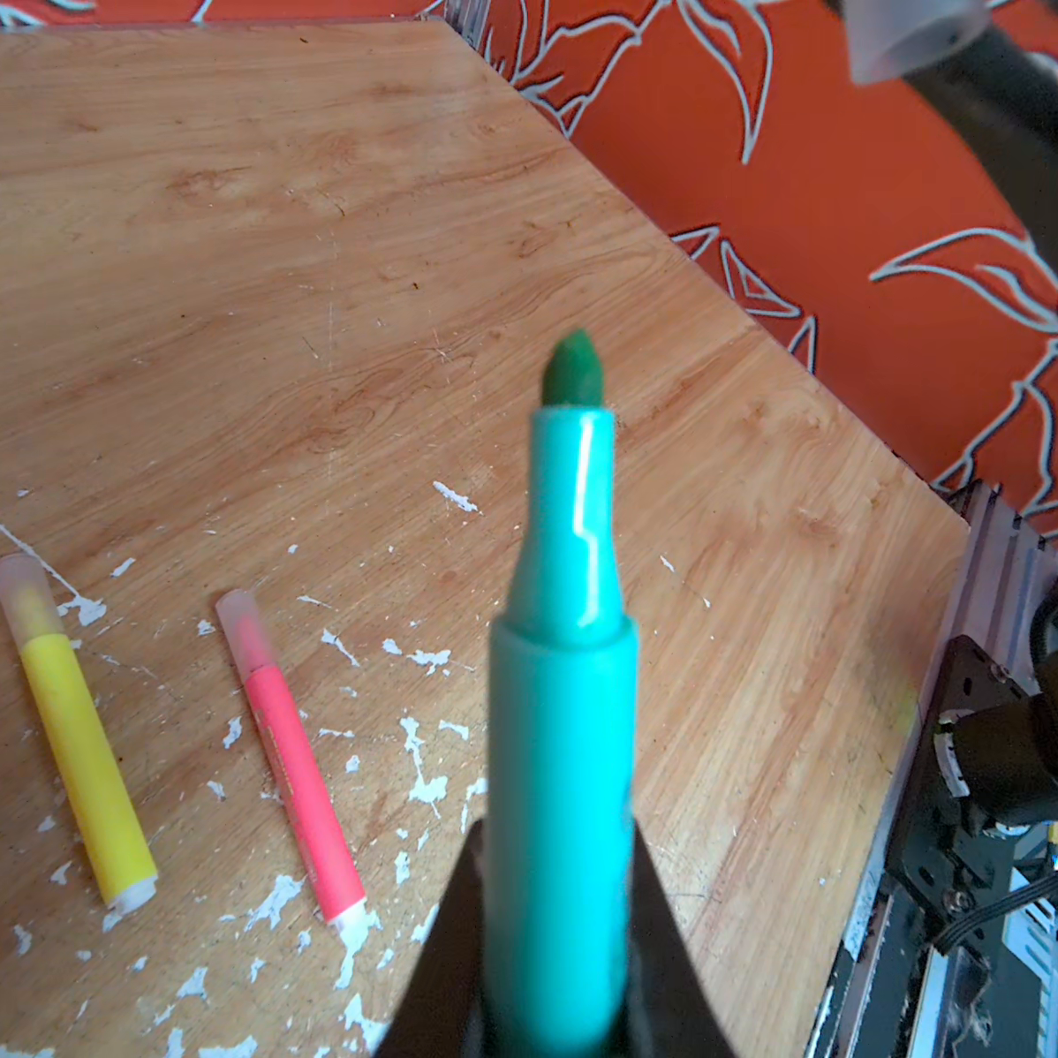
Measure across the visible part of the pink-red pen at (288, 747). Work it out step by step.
True size ~ 13.0 cm
Edge pixels: (234, 591), (346, 911)
Apparent size = sqrt((346 - 234)**2 + (911 - 591)**2) = 339 px
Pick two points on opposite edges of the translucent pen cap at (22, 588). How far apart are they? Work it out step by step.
True size ~ 3.5 cm
Edge pixels: (11, 554), (39, 636)
Apparent size = sqrt((39 - 11)**2 + (636 - 554)**2) = 87 px
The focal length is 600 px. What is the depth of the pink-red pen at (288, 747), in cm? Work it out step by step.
Depth = focal length * true size / apparent size = 600 * 13.0 / 339 = 23.0 cm
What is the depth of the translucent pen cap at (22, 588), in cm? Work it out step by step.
Depth = focal length * true size / apparent size = 600 * 3.5 / 87 = 24.1 cm
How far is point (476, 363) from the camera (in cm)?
40.1
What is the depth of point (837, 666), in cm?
39.0
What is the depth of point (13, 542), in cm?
24.9
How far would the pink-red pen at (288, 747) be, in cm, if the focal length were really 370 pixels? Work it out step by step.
Depth = focal length * true size / apparent size = 370 * 13.0 / 339 = 14.2 cm
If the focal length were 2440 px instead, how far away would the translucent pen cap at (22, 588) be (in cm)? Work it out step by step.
Depth = focal length * true size / apparent size = 2440 * 3.5 / 87 = 98.2 cm
